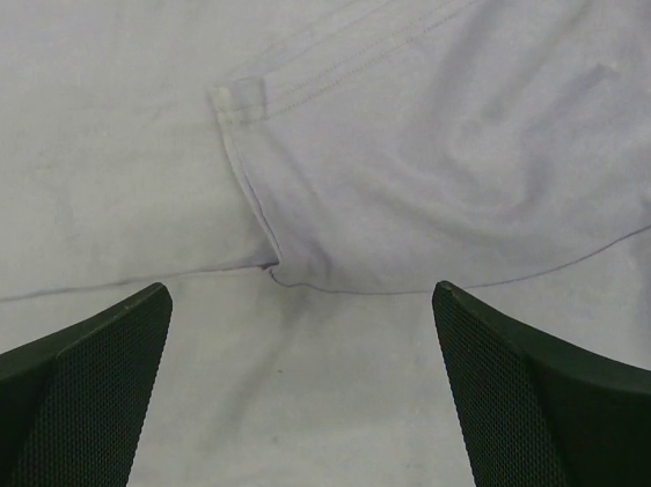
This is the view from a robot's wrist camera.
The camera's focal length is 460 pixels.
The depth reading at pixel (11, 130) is 0.232 m.
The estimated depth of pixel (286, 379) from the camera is 0.238 m.
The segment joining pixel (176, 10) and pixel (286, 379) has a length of 0.198 m.
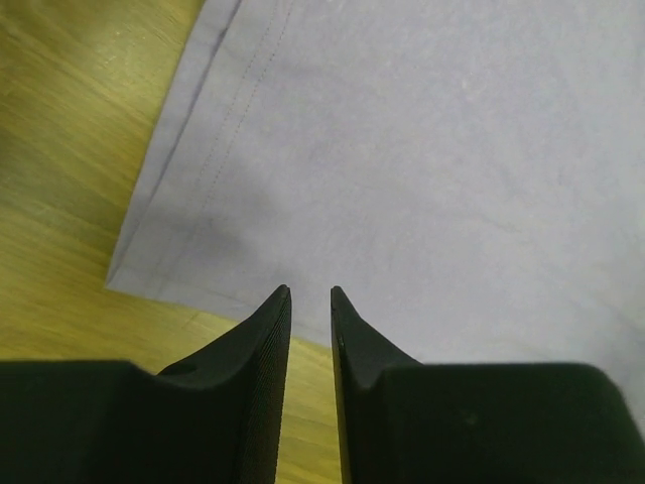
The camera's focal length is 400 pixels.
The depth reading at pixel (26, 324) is 0.155 m.
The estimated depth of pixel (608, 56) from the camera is 0.252 m.
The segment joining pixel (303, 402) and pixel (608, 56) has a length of 0.288 m.
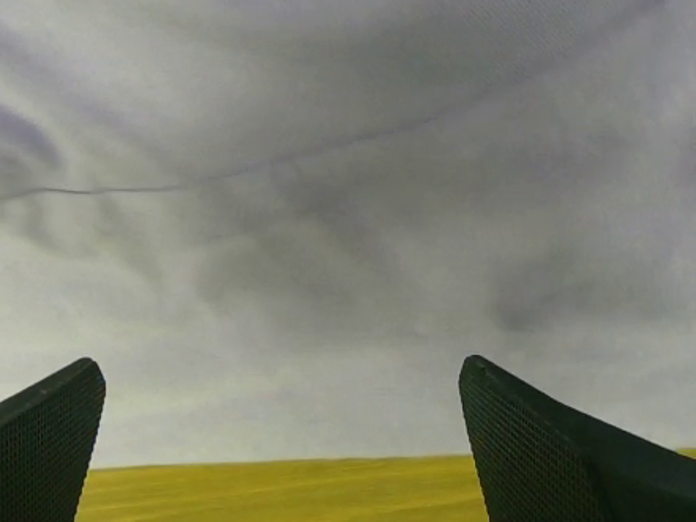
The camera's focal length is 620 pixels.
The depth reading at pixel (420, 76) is 0.131 m.
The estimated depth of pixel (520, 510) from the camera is 0.109 m.
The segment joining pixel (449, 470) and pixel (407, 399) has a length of 0.035 m.
